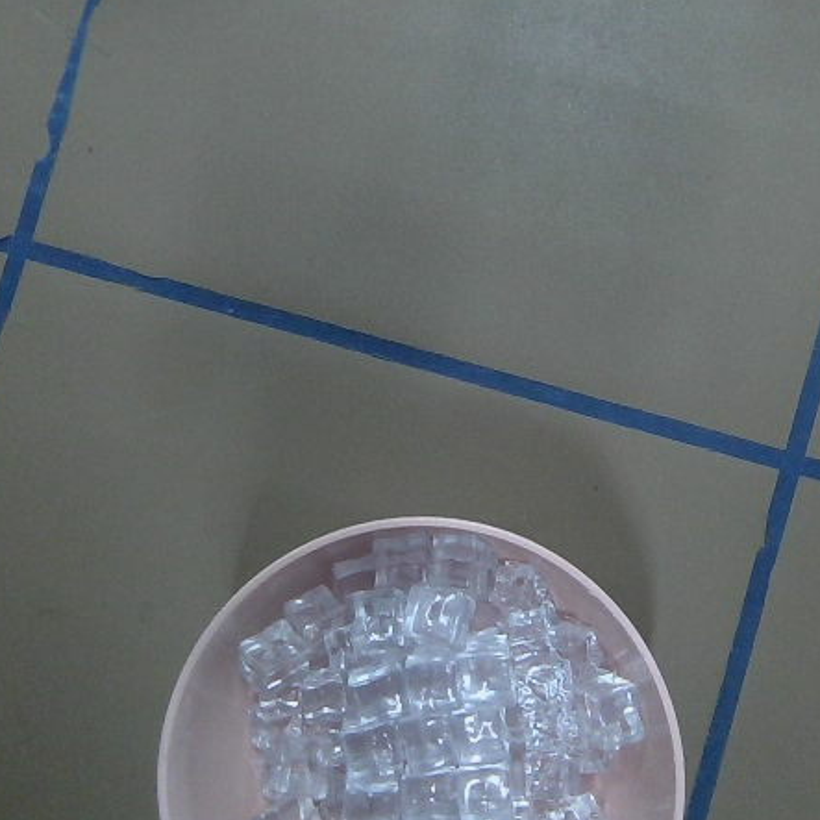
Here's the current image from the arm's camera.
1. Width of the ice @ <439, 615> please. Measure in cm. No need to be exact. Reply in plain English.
The real width of the ice @ <439, 615> is roughly 3 cm.
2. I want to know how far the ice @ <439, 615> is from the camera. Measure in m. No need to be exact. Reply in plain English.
The ice @ <439, 615> sits 0.36 m from the camera.
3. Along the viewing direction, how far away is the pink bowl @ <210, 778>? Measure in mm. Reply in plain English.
The range from the camera to the pink bowl @ <210, 778> is 360 mm.
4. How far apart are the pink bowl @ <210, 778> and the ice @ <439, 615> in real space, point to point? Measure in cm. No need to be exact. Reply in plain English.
A string stretched from the pink bowl @ <210, 778> to the ice @ <439, 615> would measure 12 cm.
